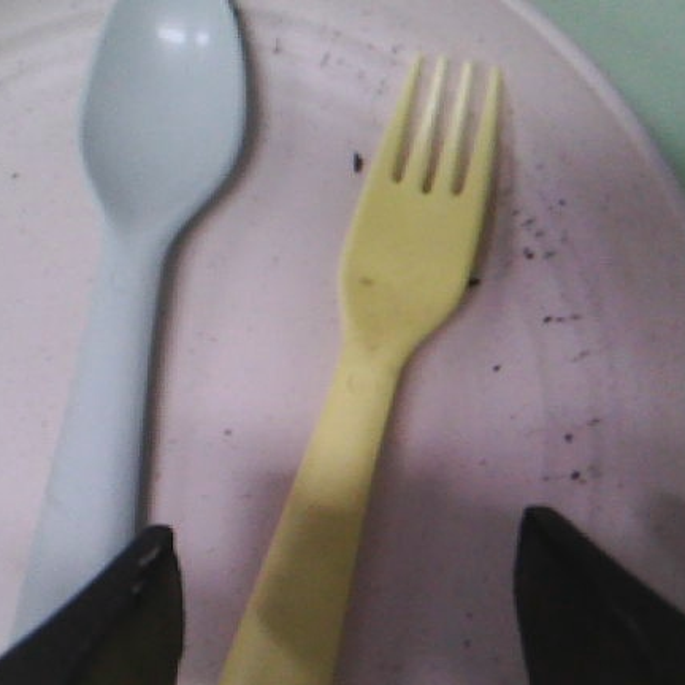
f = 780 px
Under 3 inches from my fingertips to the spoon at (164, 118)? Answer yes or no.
No
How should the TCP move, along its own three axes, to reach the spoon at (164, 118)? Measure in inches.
It's 1.5 inches left, 2.4 inches up and 2.6 inches forward.
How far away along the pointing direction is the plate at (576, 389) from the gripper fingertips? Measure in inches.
Roughly 1.7 inches ahead of the tips.
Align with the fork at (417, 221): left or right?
Pretty sure it's right.
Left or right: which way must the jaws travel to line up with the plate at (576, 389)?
For the plate at (576, 389), it's right.
